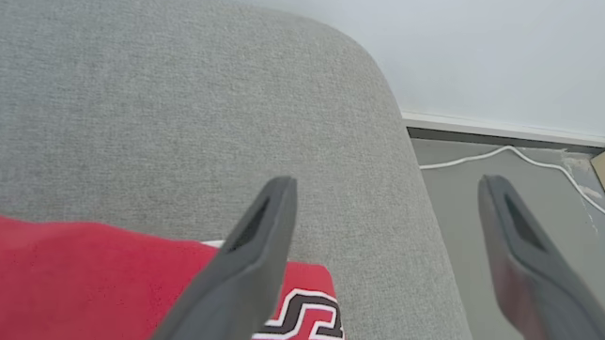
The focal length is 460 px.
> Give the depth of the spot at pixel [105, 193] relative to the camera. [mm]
The camera is separated from the spot at pixel [105, 193] by 255 millimetres.
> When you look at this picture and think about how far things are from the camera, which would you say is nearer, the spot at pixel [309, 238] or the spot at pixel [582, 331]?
Out of the spot at pixel [309, 238] and the spot at pixel [582, 331], closest to the camera is the spot at pixel [582, 331].
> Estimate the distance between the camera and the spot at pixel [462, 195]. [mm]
Seen from the camera, the spot at pixel [462, 195] lies at a depth of 722 millimetres.
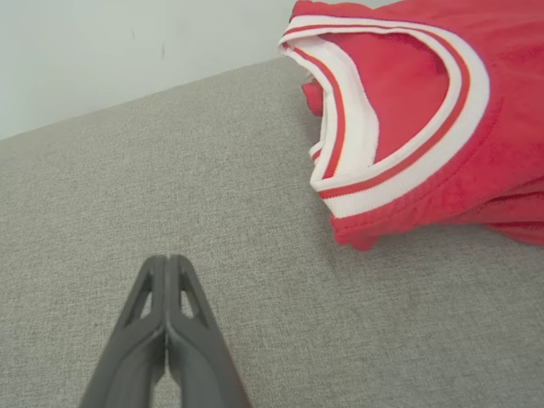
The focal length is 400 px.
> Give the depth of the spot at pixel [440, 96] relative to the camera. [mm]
The camera is separated from the spot at pixel [440, 96] by 194 millimetres.
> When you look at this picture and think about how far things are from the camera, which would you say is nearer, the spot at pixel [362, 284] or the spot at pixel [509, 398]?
Out of the spot at pixel [362, 284] and the spot at pixel [509, 398], closest to the camera is the spot at pixel [509, 398].
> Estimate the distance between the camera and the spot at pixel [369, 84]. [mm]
Seen from the camera, the spot at pixel [369, 84] lies at a depth of 212 millimetres.
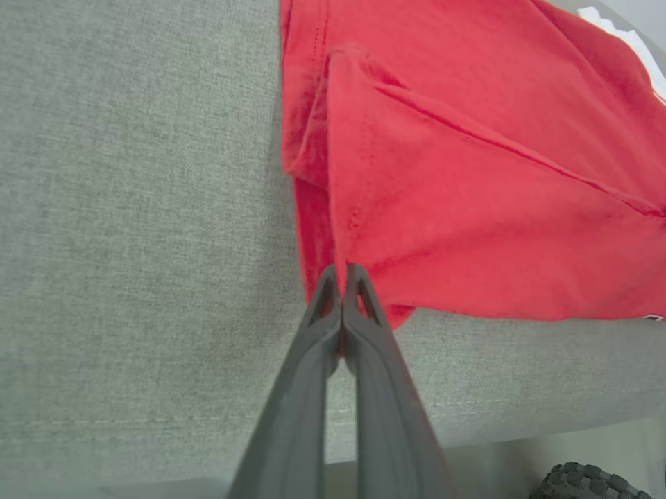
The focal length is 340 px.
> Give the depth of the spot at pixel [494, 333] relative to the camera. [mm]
The camera is separated from the spot at pixel [494, 333] by 165 millimetres.
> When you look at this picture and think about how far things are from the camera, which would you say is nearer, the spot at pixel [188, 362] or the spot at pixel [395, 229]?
Out of the spot at pixel [188, 362] and the spot at pixel [395, 229], closest to the camera is the spot at pixel [188, 362].
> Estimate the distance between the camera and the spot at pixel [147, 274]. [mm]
Seen from the camera, the spot at pixel [147, 274] lies at a depth of 111 millimetres.
